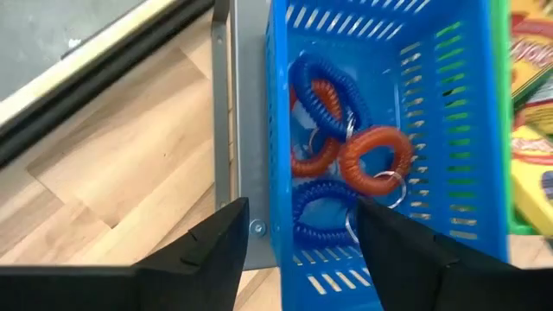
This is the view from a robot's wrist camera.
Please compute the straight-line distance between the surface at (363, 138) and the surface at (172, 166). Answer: 18.5 centimeters.
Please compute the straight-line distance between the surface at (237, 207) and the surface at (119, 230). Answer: 21.1 centimeters.
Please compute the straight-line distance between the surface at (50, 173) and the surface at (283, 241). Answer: 23.6 centimeters.
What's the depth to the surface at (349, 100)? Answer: 17.3 centimeters.
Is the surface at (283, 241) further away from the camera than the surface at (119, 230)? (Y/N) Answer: N.
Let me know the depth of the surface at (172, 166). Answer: 26.8 centimeters.
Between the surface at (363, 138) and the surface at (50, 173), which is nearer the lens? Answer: The surface at (363, 138).
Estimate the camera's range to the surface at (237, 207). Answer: 9.2 centimeters.
